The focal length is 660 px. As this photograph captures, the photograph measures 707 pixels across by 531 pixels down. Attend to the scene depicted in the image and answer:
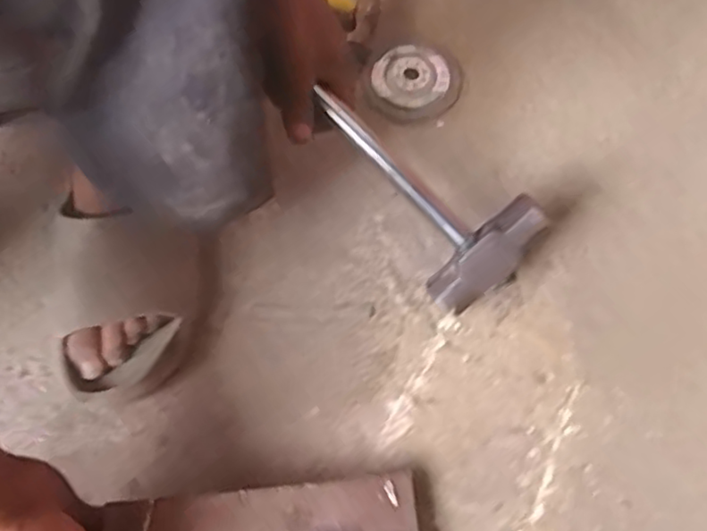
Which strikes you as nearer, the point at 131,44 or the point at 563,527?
the point at 131,44

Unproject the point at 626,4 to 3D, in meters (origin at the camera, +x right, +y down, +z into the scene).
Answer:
(0.273, -0.263, 0.659)

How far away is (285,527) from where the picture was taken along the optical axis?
46.7 centimetres

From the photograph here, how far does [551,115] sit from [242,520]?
0.441 meters

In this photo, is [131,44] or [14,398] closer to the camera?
[131,44]

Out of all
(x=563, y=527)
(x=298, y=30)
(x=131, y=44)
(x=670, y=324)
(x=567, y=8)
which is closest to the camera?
(x=131, y=44)

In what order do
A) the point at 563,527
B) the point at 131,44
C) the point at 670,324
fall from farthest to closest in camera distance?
the point at 670,324, the point at 563,527, the point at 131,44

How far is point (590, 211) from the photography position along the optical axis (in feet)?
1.961

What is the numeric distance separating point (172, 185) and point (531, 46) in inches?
15.87

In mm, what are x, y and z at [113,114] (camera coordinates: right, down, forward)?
(-151, -95, 402)

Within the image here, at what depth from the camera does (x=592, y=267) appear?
0.579 metres

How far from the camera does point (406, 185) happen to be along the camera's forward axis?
1.696ft

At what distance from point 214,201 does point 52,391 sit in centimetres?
22.6

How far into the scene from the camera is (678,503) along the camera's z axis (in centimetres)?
52.6

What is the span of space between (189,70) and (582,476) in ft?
1.378

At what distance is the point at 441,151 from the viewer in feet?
1.996

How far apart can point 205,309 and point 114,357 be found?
84 millimetres

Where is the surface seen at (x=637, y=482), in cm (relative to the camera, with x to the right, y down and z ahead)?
(21.7, 16.5, 52.8)

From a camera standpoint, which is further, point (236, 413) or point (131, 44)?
point (236, 413)

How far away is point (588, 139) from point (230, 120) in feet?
1.264

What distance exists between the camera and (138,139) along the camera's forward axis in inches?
15.55

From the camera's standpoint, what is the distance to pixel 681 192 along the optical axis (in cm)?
60.9

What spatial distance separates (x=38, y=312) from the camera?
55.2 cm
